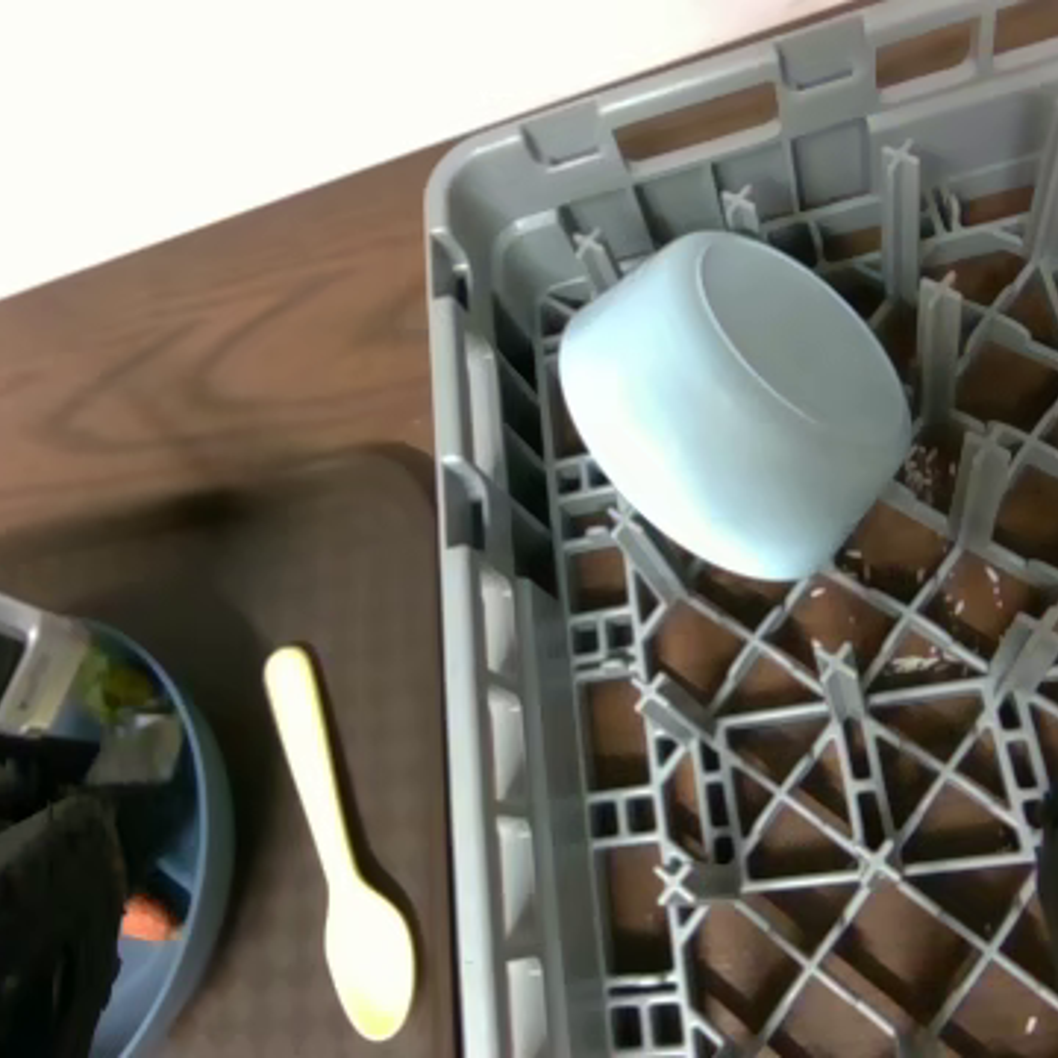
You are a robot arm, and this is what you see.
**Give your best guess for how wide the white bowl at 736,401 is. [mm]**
roughly 104 millimetres

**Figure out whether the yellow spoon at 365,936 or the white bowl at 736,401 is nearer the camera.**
It's the white bowl.

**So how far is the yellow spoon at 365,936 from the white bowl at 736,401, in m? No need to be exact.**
Around 0.24 metres.

